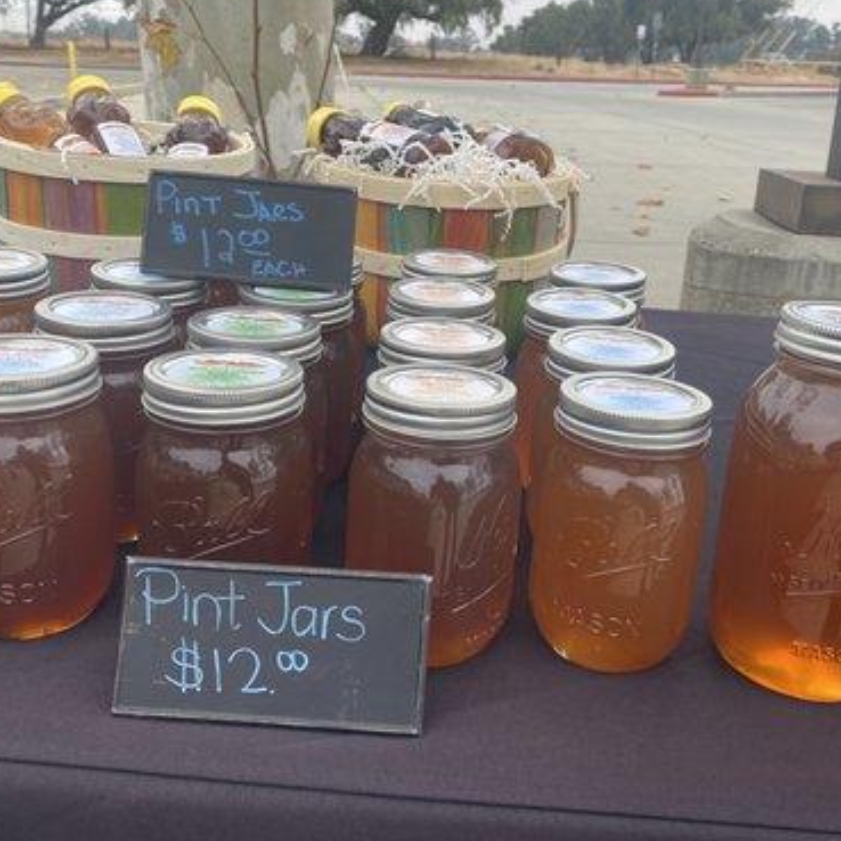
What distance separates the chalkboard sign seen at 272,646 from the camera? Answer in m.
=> roughly 0.700 metres
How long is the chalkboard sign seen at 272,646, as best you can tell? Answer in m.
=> roughly 0.136 metres
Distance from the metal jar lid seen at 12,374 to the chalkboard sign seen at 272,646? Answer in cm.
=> roughly 16.8 centimetres
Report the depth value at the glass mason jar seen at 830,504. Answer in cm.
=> roughly 68.7 centimetres
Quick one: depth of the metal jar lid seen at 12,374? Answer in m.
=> roughly 0.698 metres
